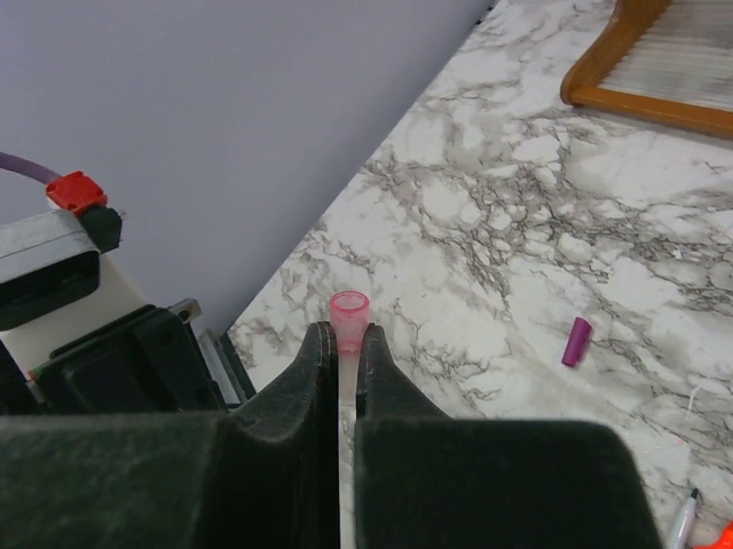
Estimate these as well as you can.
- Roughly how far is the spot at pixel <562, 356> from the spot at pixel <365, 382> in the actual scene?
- about 0.337 meters
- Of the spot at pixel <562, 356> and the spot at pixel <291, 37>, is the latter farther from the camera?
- yes
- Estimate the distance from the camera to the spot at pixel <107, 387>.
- about 0.192 meters
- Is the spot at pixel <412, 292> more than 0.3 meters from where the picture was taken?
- yes
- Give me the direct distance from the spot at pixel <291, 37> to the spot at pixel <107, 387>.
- about 0.582 meters
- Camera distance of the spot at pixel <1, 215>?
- about 0.543 meters
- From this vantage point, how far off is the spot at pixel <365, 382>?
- about 0.094 meters
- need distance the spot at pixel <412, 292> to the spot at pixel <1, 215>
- about 0.510 meters
